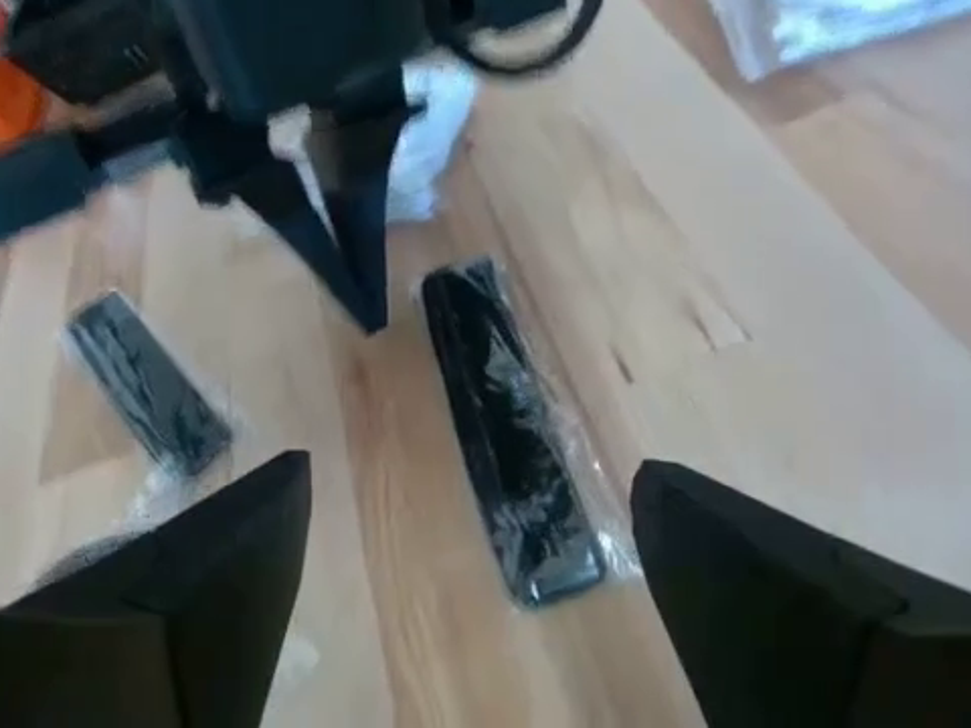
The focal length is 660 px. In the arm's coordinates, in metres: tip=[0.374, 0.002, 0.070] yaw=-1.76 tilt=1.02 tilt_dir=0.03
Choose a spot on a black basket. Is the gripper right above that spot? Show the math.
Black basket: pixel (77, 41)
Spot straight below the gripper: (556, 609)
Gap right in the image: about -0.236 m
Gap up in the image: about 0.343 m
Image right, in the arm's axes = (cos(yaw), sin(yaw)) = (cos(-1.76), sin(-1.76)) = (-0.188, -0.982)
Image up, in the arm's axes = (-sin(yaw), cos(yaw)) = (0.982, -0.188)
Move = gap right * image right + gap up * image up = -0.236 * (-0.188, -0.982) + 0.343 * (0.982, -0.188) = (0.381, 0.167) m
Target = tip + move = (0.374, 0.002) + (0.381, 0.167) = (0.755, 0.169) m
Length of the move = sqrt(0.381^2 + 0.167^2) = 0.416 m
Lined up (within 0.02 m)? 0.416 >= 0.02, so no
